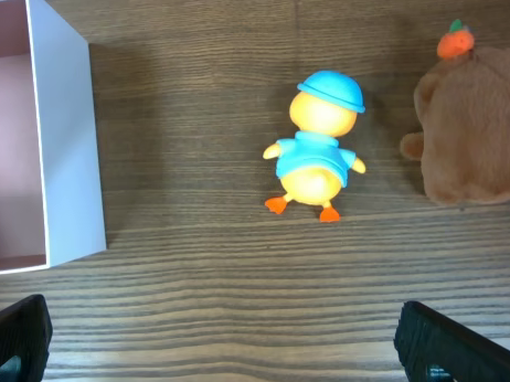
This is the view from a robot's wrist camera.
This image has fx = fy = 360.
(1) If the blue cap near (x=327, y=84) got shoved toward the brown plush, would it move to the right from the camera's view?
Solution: Yes.
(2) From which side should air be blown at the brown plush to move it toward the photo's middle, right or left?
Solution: Right.
